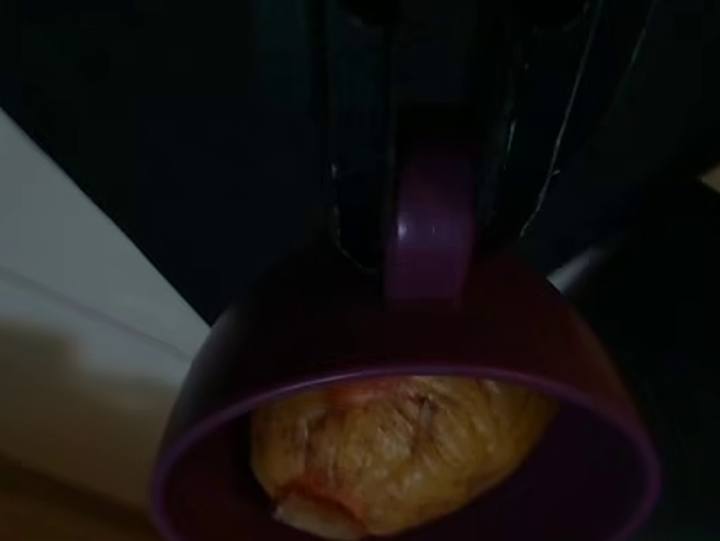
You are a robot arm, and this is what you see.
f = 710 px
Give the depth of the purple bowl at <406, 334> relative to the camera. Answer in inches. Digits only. 3.9
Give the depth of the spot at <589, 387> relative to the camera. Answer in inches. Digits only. 4.0
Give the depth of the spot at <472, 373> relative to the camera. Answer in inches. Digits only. 3.9
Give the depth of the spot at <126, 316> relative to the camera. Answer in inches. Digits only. 33.7
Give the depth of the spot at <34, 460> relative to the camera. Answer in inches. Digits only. 36.5
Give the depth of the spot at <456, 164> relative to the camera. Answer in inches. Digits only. 3.1
